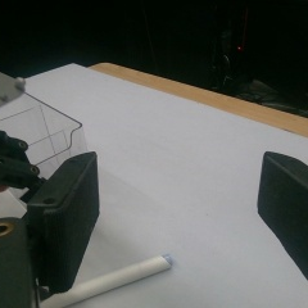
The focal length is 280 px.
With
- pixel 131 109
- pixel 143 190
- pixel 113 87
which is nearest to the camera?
pixel 143 190

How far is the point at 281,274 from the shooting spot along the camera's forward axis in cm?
23.5

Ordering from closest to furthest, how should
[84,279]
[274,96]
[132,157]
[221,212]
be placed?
[84,279], [221,212], [132,157], [274,96]

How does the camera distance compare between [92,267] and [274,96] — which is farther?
[274,96]

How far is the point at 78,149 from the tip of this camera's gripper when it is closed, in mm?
161

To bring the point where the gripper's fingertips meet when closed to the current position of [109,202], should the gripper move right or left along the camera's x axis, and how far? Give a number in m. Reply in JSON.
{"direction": "left", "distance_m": 0.057}

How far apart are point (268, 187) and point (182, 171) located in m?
0.260

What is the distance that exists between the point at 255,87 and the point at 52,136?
2.225m

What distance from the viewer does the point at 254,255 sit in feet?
0.820

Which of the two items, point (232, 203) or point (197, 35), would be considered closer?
point (232, 203)

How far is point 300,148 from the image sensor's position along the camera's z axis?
383mm

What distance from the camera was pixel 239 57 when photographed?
2.161m

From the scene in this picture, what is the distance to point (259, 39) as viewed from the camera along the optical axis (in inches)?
79.22

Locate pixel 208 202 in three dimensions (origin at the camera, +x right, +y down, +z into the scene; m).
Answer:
(0.060, 0.053, 0.308)

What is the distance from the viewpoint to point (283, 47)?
1.871m

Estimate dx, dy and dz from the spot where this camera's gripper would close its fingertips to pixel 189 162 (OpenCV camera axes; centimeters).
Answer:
(3.9, 0.5, 25.7)

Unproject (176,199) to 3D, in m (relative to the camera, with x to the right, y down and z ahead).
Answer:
(0.025, 0.051, 0.314)

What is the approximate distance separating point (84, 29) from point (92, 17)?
87 mm

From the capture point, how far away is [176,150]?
39.1cm

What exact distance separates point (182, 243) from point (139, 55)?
1.568 m

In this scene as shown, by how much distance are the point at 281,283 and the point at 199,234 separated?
3.13 inches

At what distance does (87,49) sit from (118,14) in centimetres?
29.3

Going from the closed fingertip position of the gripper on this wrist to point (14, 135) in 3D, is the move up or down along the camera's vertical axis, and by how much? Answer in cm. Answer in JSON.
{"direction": "up", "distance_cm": 2.6}

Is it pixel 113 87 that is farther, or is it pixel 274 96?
pixel 274 96

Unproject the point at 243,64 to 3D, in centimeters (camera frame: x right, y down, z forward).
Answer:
(70.0, -70.2, 219.9)

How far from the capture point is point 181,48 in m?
1.648

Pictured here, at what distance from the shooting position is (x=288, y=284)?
22.7 cm
